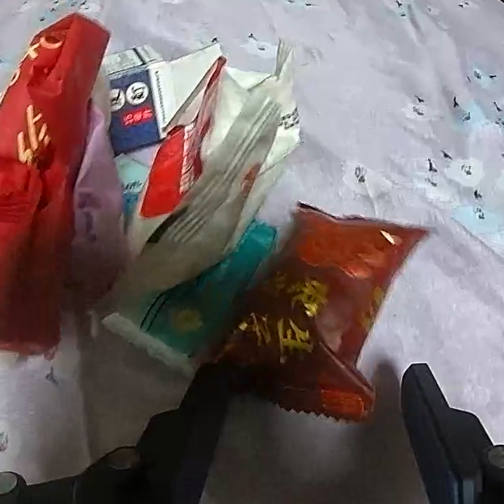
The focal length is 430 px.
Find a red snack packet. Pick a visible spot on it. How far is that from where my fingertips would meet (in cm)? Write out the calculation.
Where the fingertips would meet: at (314, 374), depth ≈ 13.1 cm
Red snack packet: at (304, 326), depth ≈ 11.3 cm
Forward = object depth − fingertip depth = 11.3 − 13.1 = -1.8 cm
Right of the fingertips ≈ -0.3 cm
Down from the fingertips ≈ -1.8 cm
Total distance = √(forward² + right² + down²) = √((-1.8)² + (-0.3)² + (-1.8)²) = 2.6 cm
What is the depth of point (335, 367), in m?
0.110
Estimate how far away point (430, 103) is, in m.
0.221
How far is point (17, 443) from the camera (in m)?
0.104
